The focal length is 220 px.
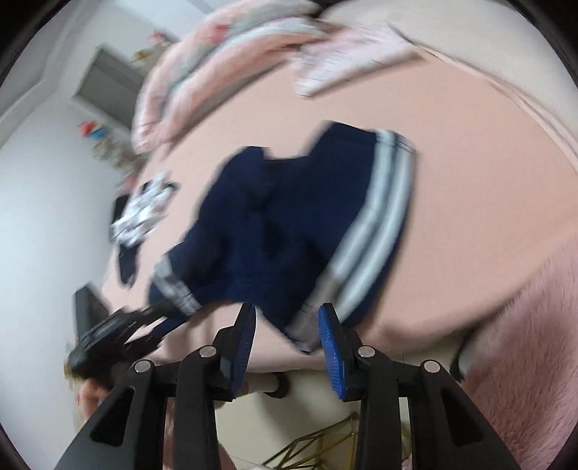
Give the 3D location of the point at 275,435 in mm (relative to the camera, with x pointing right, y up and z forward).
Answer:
(-48, -579, 510)

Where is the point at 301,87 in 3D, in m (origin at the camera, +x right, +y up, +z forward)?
(0.019, 0.290, 0.324)

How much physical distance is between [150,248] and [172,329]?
333 mm

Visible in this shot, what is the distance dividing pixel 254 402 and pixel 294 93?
846 millimetres

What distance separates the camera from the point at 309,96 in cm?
32.6

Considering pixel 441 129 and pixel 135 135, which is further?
pixel 135 135

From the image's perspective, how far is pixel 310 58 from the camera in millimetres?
319

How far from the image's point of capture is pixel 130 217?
20.81 inches

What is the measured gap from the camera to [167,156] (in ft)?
2.779

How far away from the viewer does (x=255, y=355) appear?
19.5cm

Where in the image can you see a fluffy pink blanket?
[523, 344]

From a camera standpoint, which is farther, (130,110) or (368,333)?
(130,110)

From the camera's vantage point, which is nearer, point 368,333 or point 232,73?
point 368,333

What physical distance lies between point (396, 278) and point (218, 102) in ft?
2.899

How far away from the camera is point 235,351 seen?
7.8 centimetres

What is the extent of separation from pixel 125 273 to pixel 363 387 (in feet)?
2.144

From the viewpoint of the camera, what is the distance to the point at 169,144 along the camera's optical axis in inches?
38.28

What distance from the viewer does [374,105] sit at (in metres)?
0.234

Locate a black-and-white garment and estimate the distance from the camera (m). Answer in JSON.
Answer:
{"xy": [145, 213], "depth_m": 0.512}
